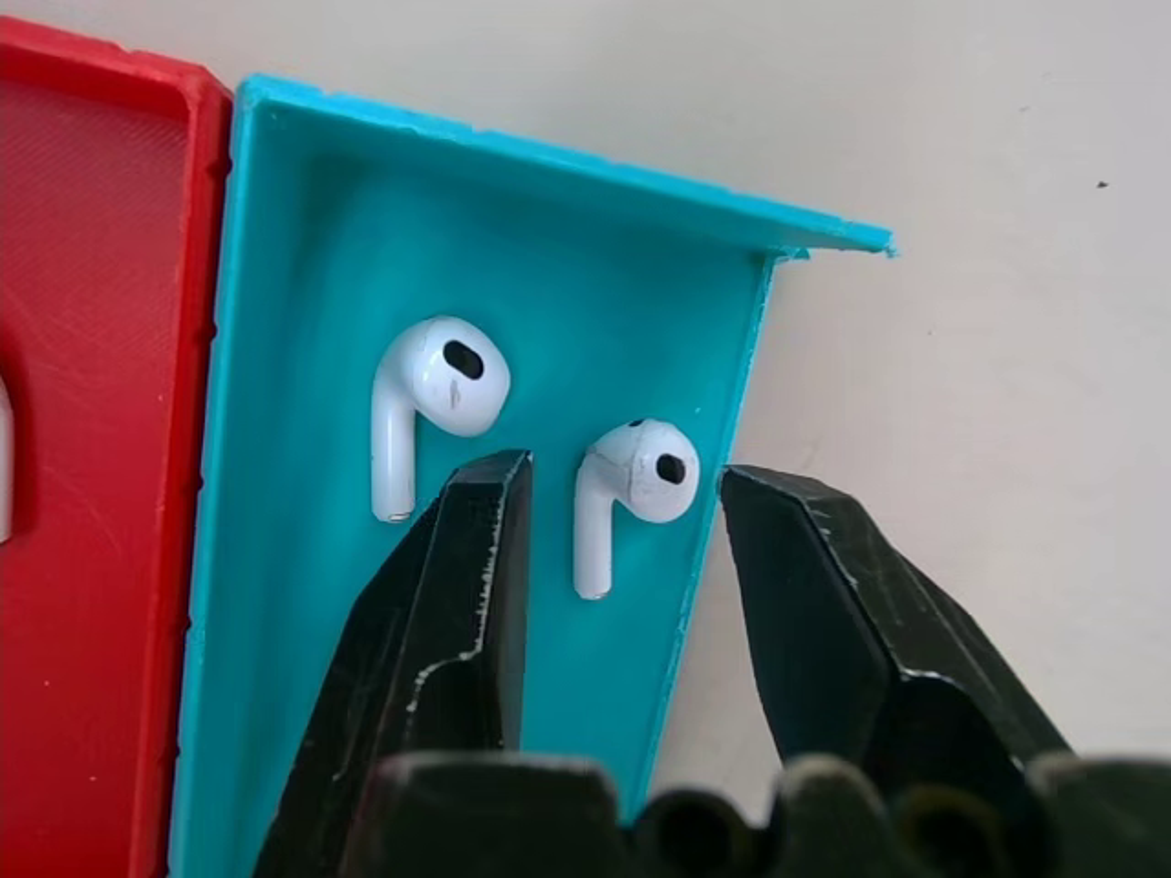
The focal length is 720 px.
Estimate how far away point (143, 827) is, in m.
0.088
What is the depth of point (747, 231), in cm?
9.7
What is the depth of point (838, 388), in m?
0.127
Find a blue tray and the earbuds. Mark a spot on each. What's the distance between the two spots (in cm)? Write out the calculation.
Blue tray: at (328, 330), depth ≈ 10.8 cm
Earbuds: at (633, 480), depth ≈ 10.8 cm
Difference across the image ≈ 5.1 cm
Depth difference = 10.8 - 10.8 = 0.0 cm
Distance = √(difference across the image² + depth difference²) = √(5.1² + 0.0²) = 5.1 cm
